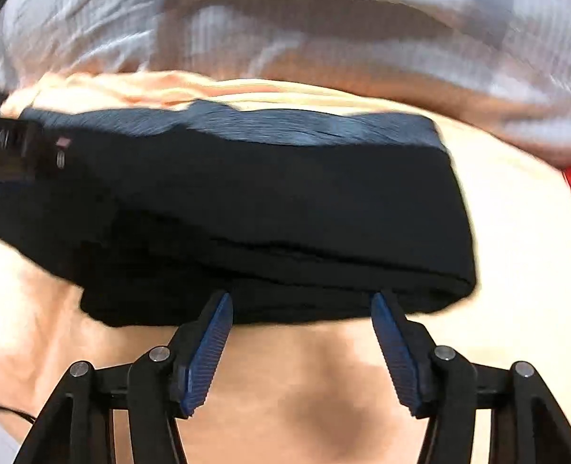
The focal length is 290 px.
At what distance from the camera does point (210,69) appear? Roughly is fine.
approx. 30cm

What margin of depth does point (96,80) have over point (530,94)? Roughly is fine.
approx. 12cm

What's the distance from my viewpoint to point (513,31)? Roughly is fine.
approx. 16cm

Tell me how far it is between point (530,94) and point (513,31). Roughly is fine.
approx. 8cm

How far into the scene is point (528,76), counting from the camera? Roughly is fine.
approx. 18cm

